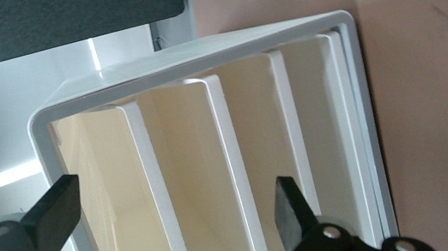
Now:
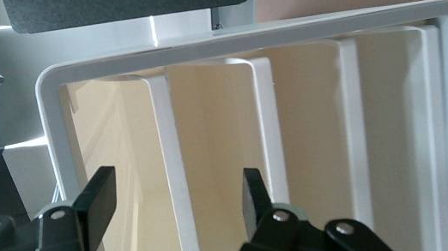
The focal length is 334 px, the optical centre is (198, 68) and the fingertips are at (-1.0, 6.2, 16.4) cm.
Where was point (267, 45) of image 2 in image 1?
[215, 65]
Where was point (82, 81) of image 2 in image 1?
[68, 117]
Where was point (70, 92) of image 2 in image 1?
[54, 128]
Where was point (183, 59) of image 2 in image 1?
[149, 86]
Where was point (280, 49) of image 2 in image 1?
[225, 66]
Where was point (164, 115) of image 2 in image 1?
[140, 134]
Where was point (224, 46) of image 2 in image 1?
[181, 71]
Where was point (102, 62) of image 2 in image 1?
[83, 99]
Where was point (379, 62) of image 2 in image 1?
[302, 65]
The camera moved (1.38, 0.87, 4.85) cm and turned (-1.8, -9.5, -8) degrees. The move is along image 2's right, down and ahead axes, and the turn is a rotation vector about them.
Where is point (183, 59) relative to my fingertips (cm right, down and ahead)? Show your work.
Match in image 1: (149, 86)
Lens distortion: small
Without the rotation = (149, 86) rotated by (1.8, 9.5, 8) degrees = (203, 72)
Disparity in x = 203 - 183 = 20 px
Pixels from centre = 203 - 198 = 5 px
Depth = (focal length · move right - pixels from centre · move ahead) / disparity = (334 · 1.38 - 5 · 4.85) / 20 = (460.92 - 24.25) / 20 = 436.67 / 20 = 21.8 cm
Right of the camera = (x - centre x) · depth / focal length = (183 - 198) · 21.8 / 334 = -1.0 cm
Down from the camera = (y - centre y) · depth / focal length = (59 - 68) · 21.8 / 334 = -0.6 cm
From the fingertips = (right, down, depth) - fingertips = (-1.0, -0.6, 21.8) - (-1.0, 6.2, 16.4) = (0.0, -6.8, 5.4) cm
Between the fingers? no
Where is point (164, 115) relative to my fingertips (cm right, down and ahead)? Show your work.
Match in image 1: (140, 134)
Lens distortion: small
Without the rotation = (140, 134) rotated by (1.8, 9.5, 8) degrees = (188, 117)
Disparity in x = 188 - 164 = 24 px
Pixels from centre = 188 - 198 = -10 px
Depth = (focal length · move right - pixels from centre · move ahead) / disparity = (334 · 1.38 - (-10) · 4.85) / 24 = (460.92 - (-48.5)) / 24 = 509.42 / 24 = 21.2 cm
Right of the camera = (x - centre x) · depth / focal length = (164 - 198) · 21.2 / 334 = -2.2 cm
Down from the camera = (y - centre y) · depth / focal length = (115 - 68) · 21.2 / 334 = 3.0 cm
From the fingertips = (right, down, depth) - fingertips = (-2.2, 3.0, 21.2) - (-1.0, 6.2, 16.4) = (-1.2, -3.2, 4.8) cm
Between the fingers? no
